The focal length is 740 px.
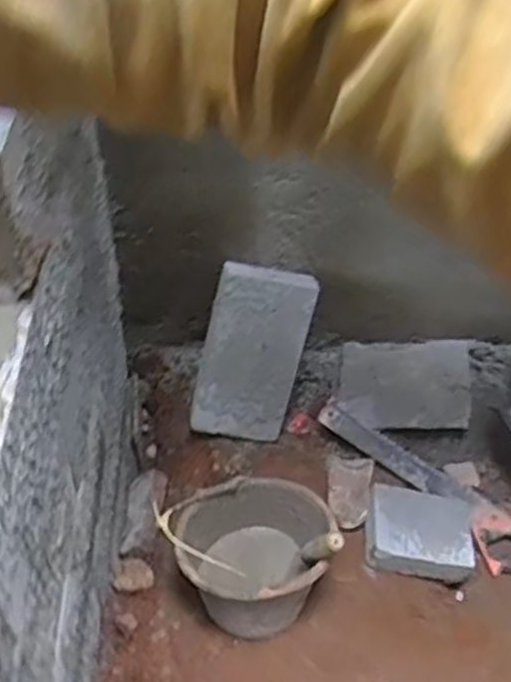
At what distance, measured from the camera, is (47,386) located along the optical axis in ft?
2.947

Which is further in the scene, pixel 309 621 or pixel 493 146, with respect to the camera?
pixel 309 621

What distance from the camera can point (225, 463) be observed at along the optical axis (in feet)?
5.251

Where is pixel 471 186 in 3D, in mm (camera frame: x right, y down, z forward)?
(52, -37, 178)

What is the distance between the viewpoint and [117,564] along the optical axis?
1.444 m

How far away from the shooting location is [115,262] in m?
1.522

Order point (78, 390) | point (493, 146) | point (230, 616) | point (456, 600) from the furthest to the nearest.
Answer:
point (456, 600) → point (230, 616) → point (78, 390) → point (493, 146)

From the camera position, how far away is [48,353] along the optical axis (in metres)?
0.905

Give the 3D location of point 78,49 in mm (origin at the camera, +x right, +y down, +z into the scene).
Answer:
(-42, -69, 176)

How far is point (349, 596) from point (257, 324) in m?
0.554

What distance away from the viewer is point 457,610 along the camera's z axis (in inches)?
56.75

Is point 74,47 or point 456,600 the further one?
point 456,600

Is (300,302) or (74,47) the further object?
(300,302)

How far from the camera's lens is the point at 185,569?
1235 millimetres

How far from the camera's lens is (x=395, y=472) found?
5.226ft

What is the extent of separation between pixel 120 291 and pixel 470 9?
1.446 m

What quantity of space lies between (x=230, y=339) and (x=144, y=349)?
0.262 m

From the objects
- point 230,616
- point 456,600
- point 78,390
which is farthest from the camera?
point 456,600

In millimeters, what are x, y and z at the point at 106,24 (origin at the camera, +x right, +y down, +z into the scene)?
(-35, -75, 176)

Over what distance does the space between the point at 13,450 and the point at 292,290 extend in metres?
0.839

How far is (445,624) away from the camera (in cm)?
141.0

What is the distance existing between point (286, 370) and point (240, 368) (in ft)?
0.310

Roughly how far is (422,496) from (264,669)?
45.5 cm
